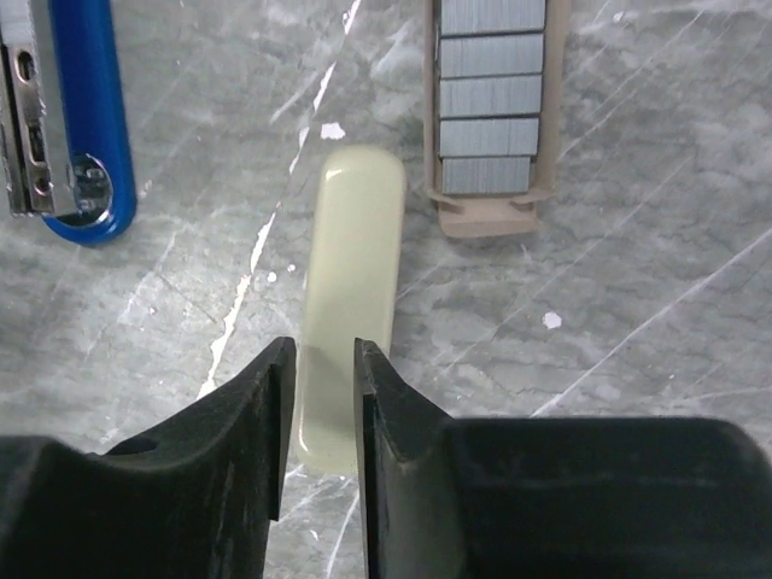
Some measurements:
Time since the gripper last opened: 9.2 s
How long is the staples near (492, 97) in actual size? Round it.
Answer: 3 centimetres
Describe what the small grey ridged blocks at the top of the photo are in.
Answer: The grey ridged blocks are in a tan, open-topped holder.
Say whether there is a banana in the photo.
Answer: No, there isn't.
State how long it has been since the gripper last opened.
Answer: 9.2 s
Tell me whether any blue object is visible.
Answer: Yes, there is a blue object with metal parts at the top left.
